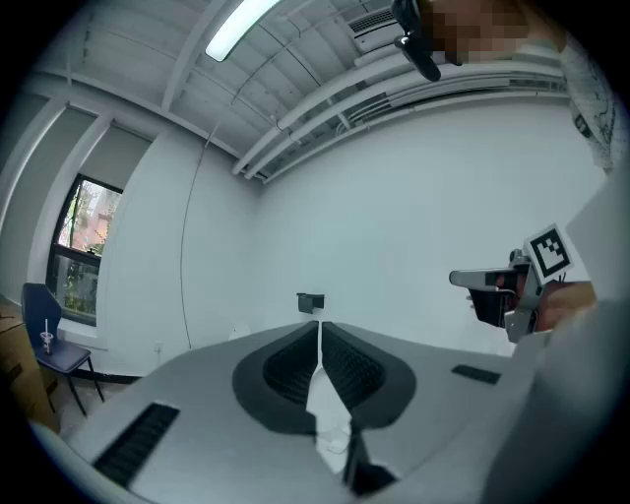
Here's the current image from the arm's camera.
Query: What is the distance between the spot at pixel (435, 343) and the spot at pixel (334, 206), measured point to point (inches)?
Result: 44.2 in.
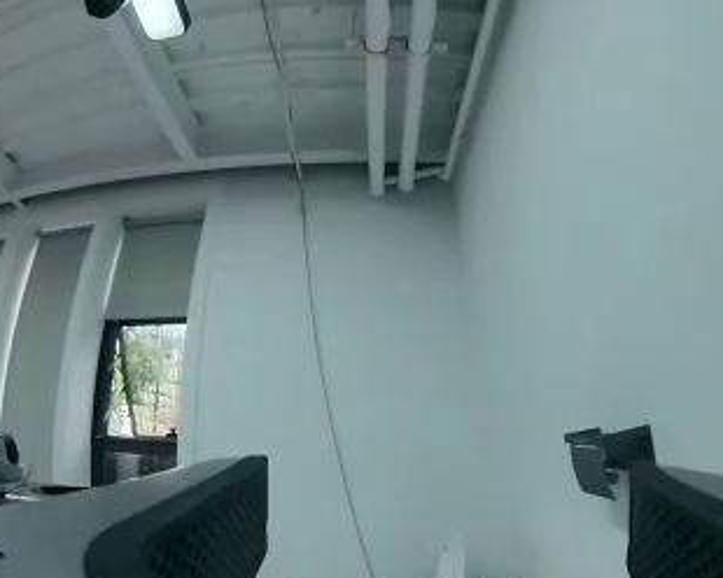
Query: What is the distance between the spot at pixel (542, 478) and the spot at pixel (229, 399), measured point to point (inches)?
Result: 58.5 in.
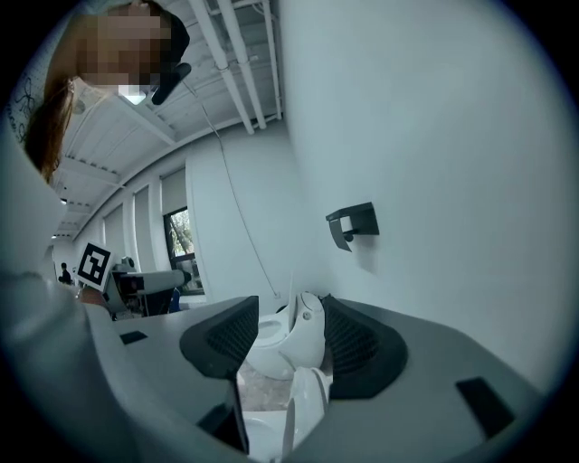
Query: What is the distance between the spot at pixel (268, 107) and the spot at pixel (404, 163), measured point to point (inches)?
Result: 79.5 in.
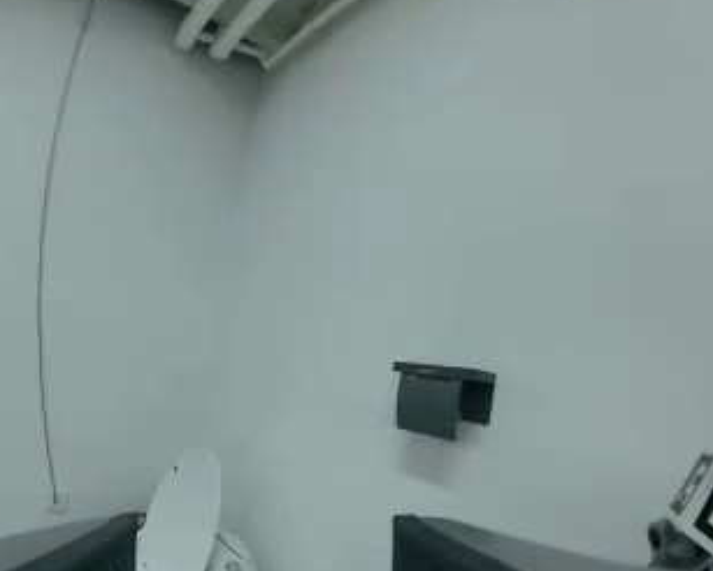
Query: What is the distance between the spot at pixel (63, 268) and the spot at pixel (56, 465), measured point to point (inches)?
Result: 29.9 in.
